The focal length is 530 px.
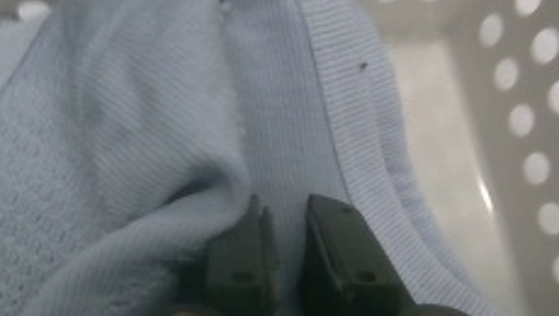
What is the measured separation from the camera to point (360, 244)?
0.272 feet

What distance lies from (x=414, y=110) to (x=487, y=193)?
0.035 meters

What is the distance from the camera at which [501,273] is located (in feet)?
0.548

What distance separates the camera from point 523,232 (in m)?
0.163

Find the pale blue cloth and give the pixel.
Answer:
[117,125]

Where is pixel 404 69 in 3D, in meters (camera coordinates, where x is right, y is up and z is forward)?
(0.041, 0.029, 0.183)

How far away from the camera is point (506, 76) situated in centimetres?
16.6

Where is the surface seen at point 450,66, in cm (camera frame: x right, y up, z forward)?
(5.7, 3.0, 18.7)

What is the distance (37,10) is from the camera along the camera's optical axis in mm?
138

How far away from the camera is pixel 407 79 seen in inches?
7.17

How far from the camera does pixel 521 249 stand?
6.46 inches

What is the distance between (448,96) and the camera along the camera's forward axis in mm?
184
